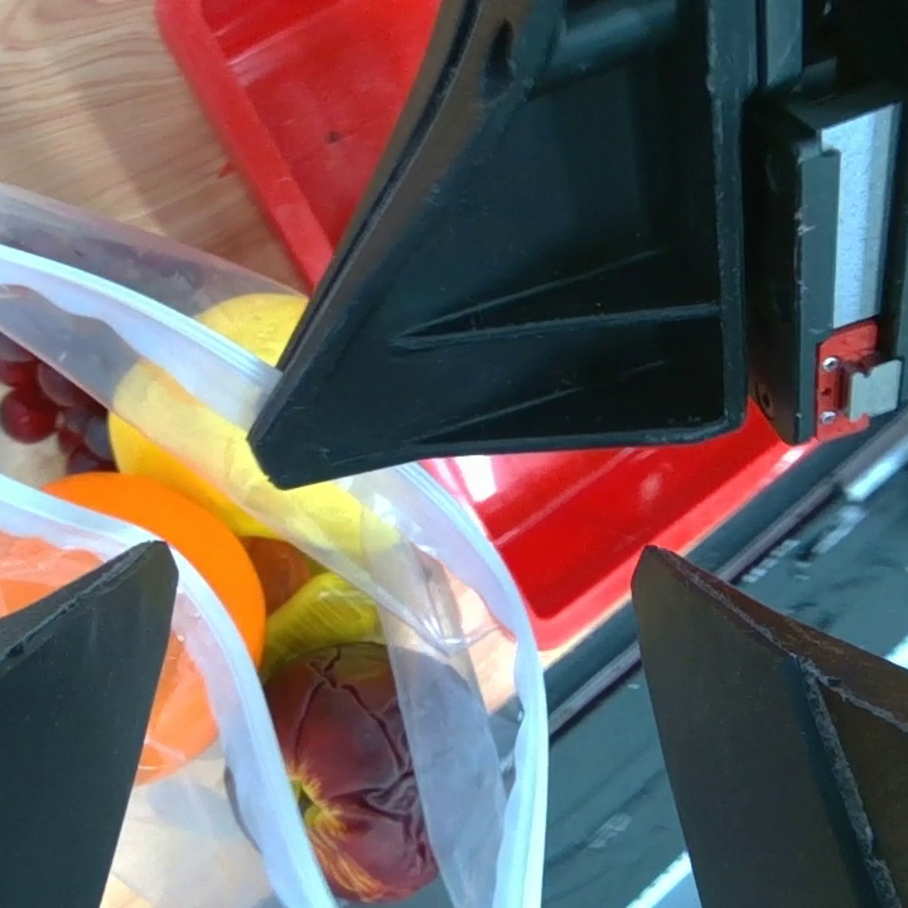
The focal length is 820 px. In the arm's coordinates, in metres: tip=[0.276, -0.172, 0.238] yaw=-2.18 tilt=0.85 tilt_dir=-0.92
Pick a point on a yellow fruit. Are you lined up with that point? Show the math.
Yellow fruit: at (315, 512)
Where the gripper would land if it went straight down: (237, 464)
Error right in the image ≈ -0.007 m, after correcting for the viewing angle (in raw pixels, the point is right of the landing spot)
Error up in the image ≈ 0.005 m, after correcting for the viewing angle (in raw pixels, the point is below the landing spot)
Image right, in the arm's axes = (cos(yaw), sin(yaw)) = (cos(-2.18), sin(-2.18)) = (-0.572, -0.820)
Image up, in the arm's axes = (-sin(yaw), cos(yaw)) = (0.820, -0.572)
Move = error right * image right + error up * image up = -0.007 * (-0.572, -0.820) + 0.005 * (0.820, -0.572) = (0.008, 0.003) m
New position = tip + move = (0.276, -0.172) + (0.008, 0.003) = (0.284, -0.169) m
Distance to move = sqrt(0.008^2 + 0.003^2) = 0.009 m
Lined up (within 0.02 m)? 0.009 < 0.02, so yes
